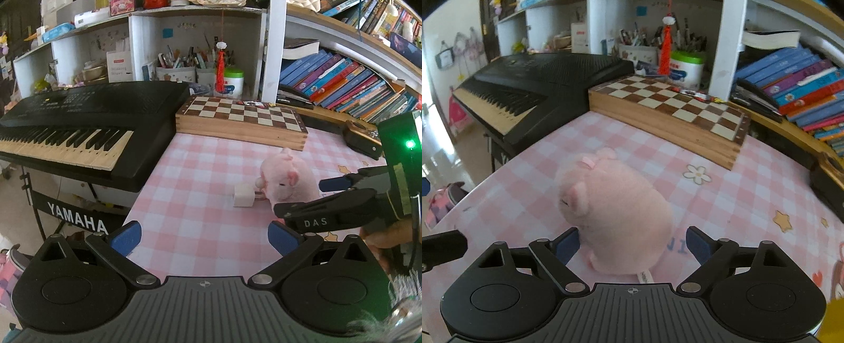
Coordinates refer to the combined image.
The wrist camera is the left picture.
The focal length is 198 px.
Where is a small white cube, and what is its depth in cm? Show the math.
Location: (244, 194)
Opposite edges: (244, 207), (244, 184)
Size in pixels = 207 - 184 = 23 px
Actual size ≈ 3.3 cm
Distance from the camera = focal length × actual size / size in pixels = 198 × 3.3 / 23 = 28.4 cm
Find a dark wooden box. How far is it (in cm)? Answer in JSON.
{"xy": [361, 140], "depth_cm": 39.3}
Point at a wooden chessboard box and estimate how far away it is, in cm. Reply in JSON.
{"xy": [243, 118], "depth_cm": 39.5}
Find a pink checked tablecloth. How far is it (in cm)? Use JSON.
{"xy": [200, 169], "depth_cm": 34.2}
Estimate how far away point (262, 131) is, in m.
0.389
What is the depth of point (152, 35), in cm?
57.9
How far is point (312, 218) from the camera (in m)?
0.149
